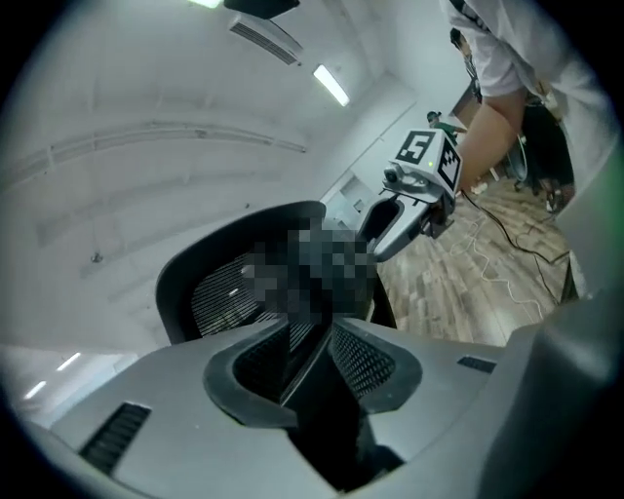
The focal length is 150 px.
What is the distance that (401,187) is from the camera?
0.186m

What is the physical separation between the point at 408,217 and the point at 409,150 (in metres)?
0.100

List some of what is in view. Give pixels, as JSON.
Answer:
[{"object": "black mesh-backed office chair", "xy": [216, 286]}]

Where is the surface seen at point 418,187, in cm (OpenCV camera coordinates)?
(13.7, -7.8, 15.8)

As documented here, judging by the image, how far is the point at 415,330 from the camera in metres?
1.260

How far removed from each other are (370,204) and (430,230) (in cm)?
9.9

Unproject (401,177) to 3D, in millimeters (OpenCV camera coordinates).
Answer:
(125, -100, 179)

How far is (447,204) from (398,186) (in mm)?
73

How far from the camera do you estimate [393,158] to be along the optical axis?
18.2cm

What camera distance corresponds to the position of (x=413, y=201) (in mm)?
165

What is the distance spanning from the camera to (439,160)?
0.126 m

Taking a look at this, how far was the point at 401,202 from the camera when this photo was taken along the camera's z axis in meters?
0.182

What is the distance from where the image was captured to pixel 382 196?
216 millimetres

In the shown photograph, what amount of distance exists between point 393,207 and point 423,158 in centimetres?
8.4

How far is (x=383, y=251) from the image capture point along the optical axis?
0.163m
